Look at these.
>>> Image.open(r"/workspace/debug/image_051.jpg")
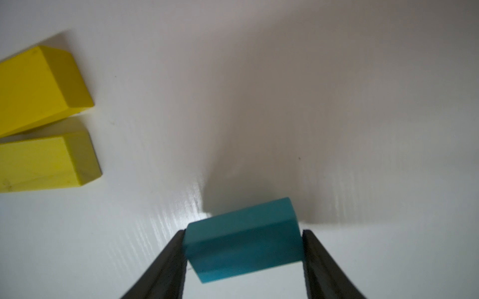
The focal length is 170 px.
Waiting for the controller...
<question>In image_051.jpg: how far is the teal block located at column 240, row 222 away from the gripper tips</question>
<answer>16 millimeters</answer>
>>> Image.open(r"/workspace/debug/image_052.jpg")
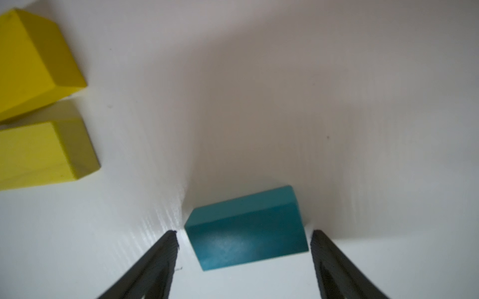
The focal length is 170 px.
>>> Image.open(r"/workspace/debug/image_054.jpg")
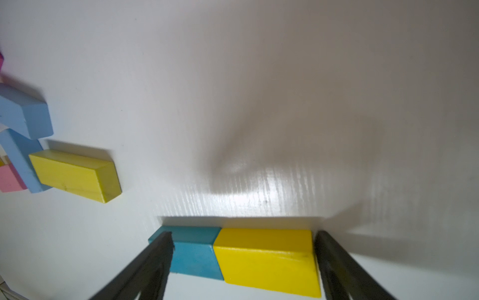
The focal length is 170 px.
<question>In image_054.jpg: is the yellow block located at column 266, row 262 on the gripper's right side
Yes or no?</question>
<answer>yes</answer>
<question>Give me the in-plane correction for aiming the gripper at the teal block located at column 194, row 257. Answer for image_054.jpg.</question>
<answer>32 millimeters left, then 24 millimeters down</answer>
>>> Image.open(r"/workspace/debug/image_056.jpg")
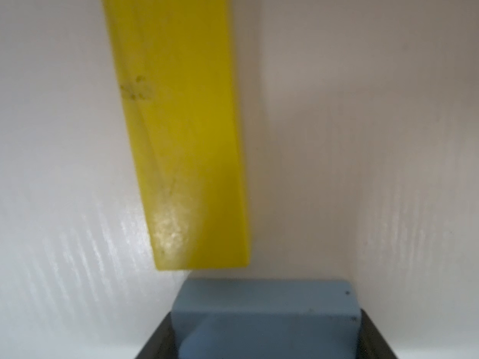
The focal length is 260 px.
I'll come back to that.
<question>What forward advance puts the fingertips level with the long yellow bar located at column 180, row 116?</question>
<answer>7 millimeters</answer>
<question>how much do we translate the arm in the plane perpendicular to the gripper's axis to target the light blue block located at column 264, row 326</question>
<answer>1 millimeter right, then 15 millimeters up</answer>
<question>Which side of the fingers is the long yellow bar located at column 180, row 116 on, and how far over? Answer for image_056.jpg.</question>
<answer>22 millimeters left</answer>
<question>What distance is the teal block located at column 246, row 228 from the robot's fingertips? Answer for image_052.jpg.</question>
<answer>17 millimeters</answer>
